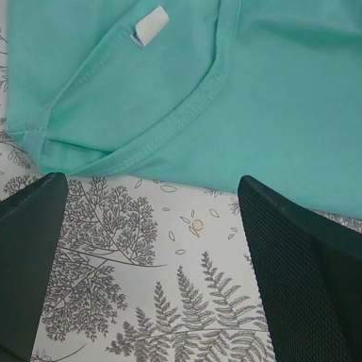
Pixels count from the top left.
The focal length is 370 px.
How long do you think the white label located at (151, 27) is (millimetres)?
Approx. 31 mm.
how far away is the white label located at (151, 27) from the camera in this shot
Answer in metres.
Approx. 0.26 m.
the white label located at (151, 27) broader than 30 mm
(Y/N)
N.
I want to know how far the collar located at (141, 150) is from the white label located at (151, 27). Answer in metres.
Approx. 0.09 m.
